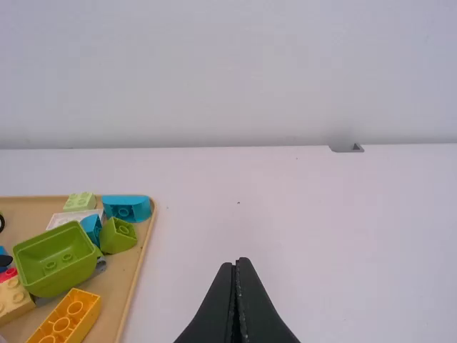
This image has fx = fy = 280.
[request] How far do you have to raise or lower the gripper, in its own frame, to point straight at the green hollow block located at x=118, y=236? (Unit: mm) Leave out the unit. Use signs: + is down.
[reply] 135
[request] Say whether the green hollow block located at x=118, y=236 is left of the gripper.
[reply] Yes
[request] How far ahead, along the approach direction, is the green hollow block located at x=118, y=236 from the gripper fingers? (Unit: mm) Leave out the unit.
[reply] 189
